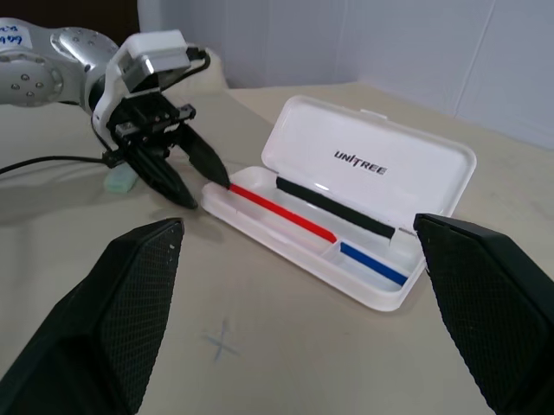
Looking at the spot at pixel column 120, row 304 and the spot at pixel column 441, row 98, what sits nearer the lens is the spot at pixel column 120, row 304.
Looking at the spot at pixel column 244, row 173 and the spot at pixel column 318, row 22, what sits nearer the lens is the spot at pixel column 244, row 173.
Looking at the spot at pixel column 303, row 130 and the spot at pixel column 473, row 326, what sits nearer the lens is the spot at pixel column 473, row 326.
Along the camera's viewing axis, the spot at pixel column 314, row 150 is 339 millimetres out.
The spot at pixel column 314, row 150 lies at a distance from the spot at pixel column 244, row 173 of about 76 millimetres.
